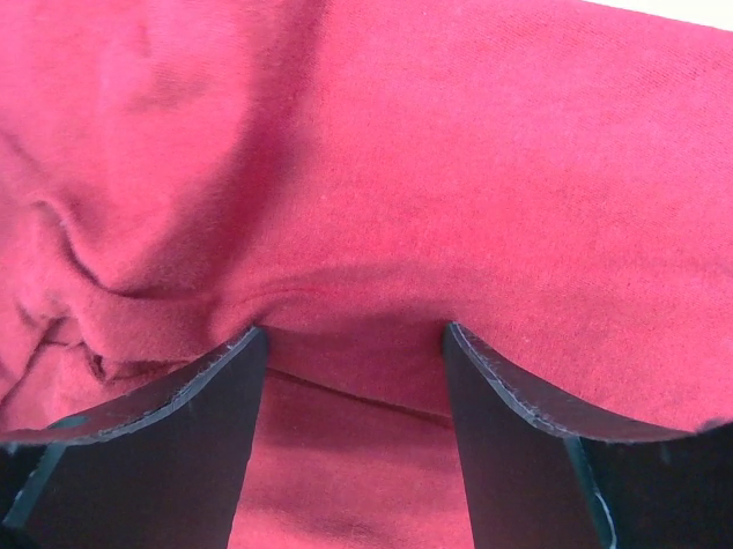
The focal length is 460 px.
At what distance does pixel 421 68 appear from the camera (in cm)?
13.1

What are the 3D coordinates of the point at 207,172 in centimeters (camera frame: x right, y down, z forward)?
(-4.5, -2.9, 13.0)

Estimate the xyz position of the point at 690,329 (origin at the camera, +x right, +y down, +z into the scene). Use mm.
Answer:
(102, 17, 141)

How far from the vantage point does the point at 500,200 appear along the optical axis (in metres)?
0.135

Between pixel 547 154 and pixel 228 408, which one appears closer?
pixel 228 408

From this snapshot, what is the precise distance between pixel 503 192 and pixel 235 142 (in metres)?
0.079

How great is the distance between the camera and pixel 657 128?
13.2 centimetres

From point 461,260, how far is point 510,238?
0.052ft

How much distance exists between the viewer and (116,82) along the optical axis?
0.423ft

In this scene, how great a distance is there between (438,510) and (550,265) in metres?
0.091

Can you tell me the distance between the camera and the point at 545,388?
91 mm

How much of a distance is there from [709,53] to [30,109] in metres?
0.197

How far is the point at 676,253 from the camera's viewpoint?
5.38 inches

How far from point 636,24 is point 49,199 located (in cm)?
17.9

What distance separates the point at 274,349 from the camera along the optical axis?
0.480 feet

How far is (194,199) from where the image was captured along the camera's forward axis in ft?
0.430

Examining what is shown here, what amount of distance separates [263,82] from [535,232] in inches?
3.55

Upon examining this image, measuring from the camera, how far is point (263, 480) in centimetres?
15.4

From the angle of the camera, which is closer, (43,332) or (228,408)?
(228,408)

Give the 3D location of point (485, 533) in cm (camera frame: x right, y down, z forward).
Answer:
(2.6, 5.7, 9.9)
